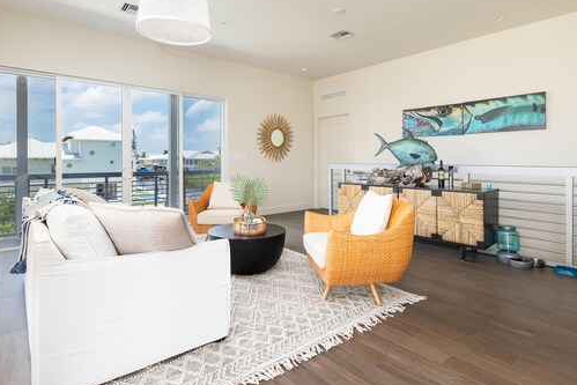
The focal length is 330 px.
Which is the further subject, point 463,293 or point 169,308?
point 463,293

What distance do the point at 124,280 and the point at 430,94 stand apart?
17.0ft

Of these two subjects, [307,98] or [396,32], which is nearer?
[396,32]

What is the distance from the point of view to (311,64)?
5929 mm

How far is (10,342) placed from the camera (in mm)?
2008

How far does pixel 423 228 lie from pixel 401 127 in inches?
88.3

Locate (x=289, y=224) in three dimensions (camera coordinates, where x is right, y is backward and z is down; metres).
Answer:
(0.01, -5.57, 0.53)

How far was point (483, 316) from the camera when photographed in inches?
98.3

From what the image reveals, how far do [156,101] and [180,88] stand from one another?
17.3 inches

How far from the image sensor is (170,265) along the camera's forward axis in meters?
1.76

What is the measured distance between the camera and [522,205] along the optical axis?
4382 millimetres

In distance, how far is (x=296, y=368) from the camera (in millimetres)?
1838

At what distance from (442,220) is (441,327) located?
1846 mm

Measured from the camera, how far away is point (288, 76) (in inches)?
265

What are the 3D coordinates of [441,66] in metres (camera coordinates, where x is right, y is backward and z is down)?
(2.35, -5.12, -1.96)

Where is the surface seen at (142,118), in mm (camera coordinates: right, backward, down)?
(-2259, -4913, -1150)

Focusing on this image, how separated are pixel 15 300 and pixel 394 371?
9.46ft

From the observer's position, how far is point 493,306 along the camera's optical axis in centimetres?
265

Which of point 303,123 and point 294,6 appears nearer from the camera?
point 294,6

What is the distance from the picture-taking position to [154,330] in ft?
5.70

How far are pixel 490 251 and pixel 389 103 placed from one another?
289 cm

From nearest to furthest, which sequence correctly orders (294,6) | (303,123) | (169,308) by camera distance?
(169,308) < (294,6) < (303,123)

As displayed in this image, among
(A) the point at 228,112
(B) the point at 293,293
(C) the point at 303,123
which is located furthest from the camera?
(C) the point at 303,123
